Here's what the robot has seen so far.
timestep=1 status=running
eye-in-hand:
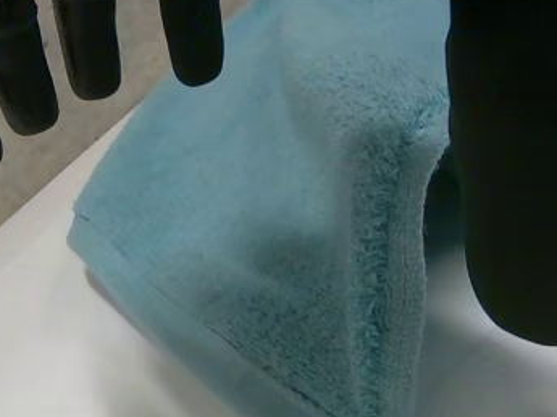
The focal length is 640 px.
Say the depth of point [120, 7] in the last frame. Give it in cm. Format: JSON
{"estimate_cm": 62.6}
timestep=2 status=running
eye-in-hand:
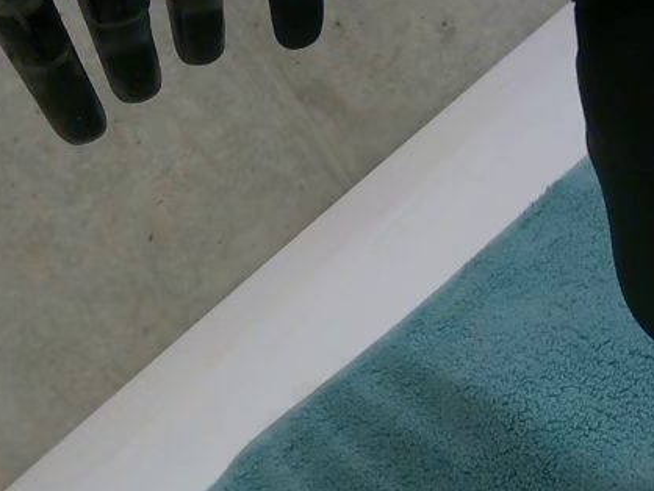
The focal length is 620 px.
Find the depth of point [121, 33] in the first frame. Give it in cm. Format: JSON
{"estimate_cm": 63.0}
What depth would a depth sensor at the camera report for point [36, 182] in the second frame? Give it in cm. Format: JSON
{"estimate_cm": 59.1}
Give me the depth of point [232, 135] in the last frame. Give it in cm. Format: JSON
{"estimate_cm": 65.7}
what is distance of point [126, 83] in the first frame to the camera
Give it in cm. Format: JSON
{"estimate_cm": 64.0}
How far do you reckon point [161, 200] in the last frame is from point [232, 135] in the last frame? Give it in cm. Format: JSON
{"estimate_cm": 10.2}
